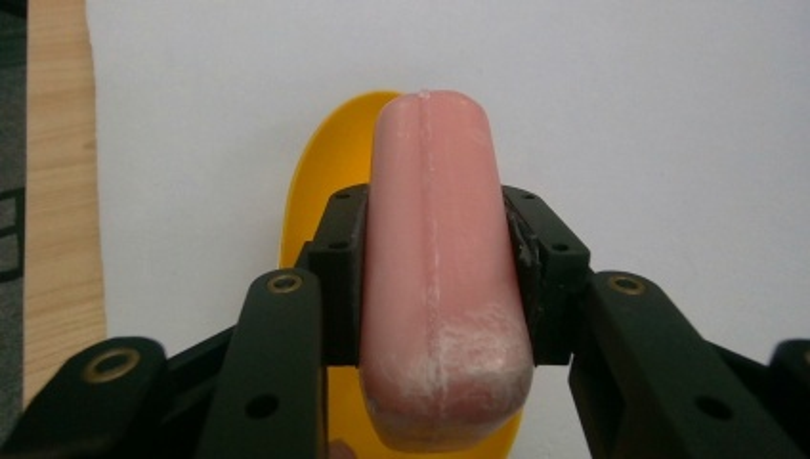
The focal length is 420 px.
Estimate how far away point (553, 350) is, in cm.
8.5
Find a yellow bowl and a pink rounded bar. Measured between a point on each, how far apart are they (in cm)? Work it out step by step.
Yellow bowl: pixel (335, 157), depth ≈ 14.7 cm
Pink rounded bar: pixel (442, 368), depth ≈ 7.3 cm
Offset across the image ≈ 5.8 cm
Depth offset = 14.7 − 7.3 = 7.4 cm
Total distance = √(offset across the image² + depth offset²) = √(5.8² + 7.4²) = 9.4 cm
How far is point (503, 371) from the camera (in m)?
0.073
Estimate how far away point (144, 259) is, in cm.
17.4
